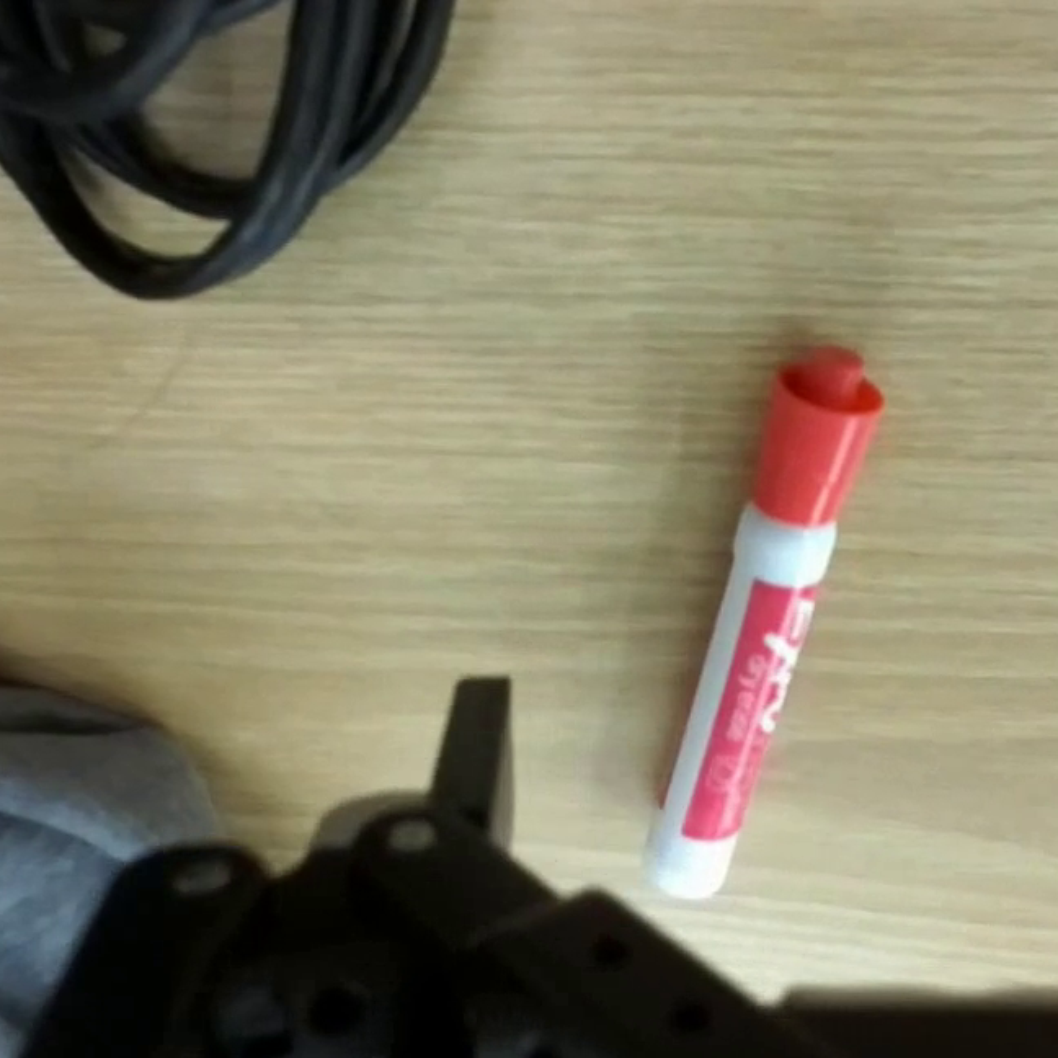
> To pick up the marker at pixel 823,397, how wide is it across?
1.7 cm
